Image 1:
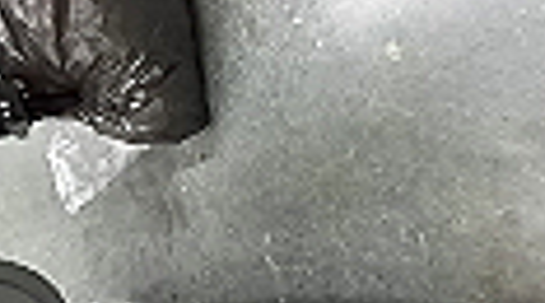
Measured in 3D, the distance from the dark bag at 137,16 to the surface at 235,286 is 36 cm.
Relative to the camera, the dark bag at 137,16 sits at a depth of 46 cm.
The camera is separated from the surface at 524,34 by 33 cm.
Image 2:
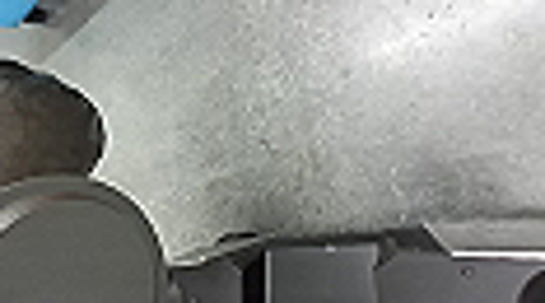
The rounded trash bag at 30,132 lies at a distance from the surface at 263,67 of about 51 cm.
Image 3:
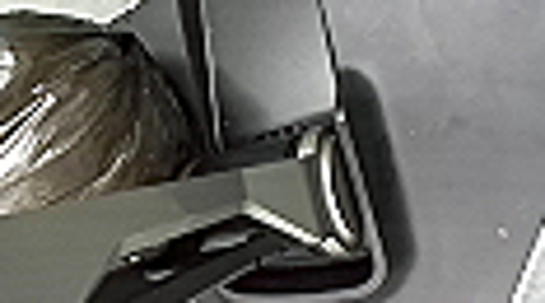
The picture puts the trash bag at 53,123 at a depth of 38 cm.
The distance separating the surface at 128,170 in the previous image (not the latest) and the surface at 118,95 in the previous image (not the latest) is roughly 23 cm.
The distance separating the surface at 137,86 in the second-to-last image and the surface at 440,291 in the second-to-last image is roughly 100 cm.
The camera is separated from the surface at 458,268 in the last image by 39 cm.
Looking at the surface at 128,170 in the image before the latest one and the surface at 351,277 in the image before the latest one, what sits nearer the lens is the surface at 351,277 in the image before the latest one.
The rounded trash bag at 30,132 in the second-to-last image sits 48 cm from the camera.
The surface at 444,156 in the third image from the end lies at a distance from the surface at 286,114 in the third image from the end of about 18 cm.
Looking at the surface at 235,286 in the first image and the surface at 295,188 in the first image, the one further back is the surface at 235,286 in the first image.
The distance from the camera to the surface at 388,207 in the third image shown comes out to 41 cm.
